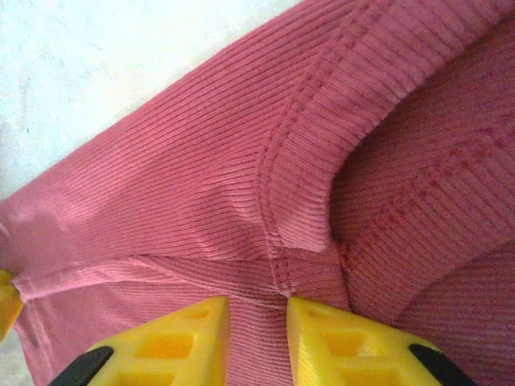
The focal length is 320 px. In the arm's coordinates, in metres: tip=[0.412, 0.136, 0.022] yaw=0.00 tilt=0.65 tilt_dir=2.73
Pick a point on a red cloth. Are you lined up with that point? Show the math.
Red cloth: pixel (203, 197)
Going straight down, the gripper lands at: (268, 304)
Offset right in the image ≈ -0.024 m
Offset up in the image ≈ 0.031 m
Image right, in the arm's axes = (cos(yaw), sin(yaw)) = (cos(0.00), sin(0.00)) = (1.000, 0.000)
Image up, in the arm's axes = (-sin(yaw), cos(yaw)) = (0.000, 1.000)
Move = offset right × image right + offset up × image up = -0.024 × (1.000, 0.000) + 0.031 × (0.000, 1.000) = (-0.024, 0.031) m
New position = tip + move = (0.412, 0.136) + (-0.024, 0.031) = (0.388, 0.167) m
Distance to move = √((-0.024)² + 0.031²) = 0.039 m
Lined up (within 0.02 m)? 0.039 ≥ 0.02, so no
